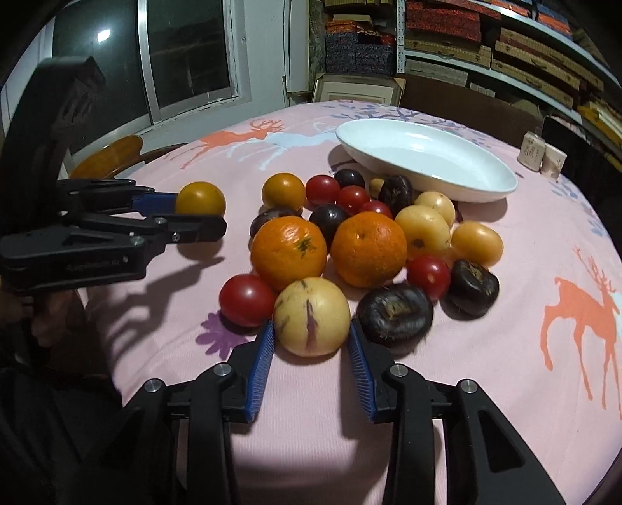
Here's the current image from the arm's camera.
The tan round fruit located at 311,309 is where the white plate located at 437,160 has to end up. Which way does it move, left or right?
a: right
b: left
b
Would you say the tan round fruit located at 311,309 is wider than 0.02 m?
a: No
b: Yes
b
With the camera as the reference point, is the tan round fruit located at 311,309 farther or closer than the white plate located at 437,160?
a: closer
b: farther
a
